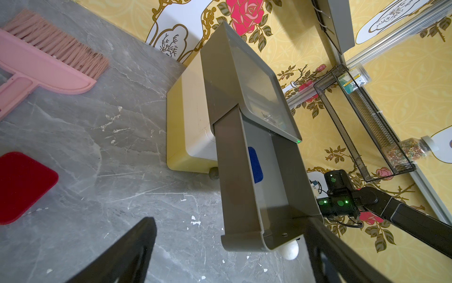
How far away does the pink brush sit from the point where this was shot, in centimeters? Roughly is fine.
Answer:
25
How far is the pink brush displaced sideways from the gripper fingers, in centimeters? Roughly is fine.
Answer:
28 to the left
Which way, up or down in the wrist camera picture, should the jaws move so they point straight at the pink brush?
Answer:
up
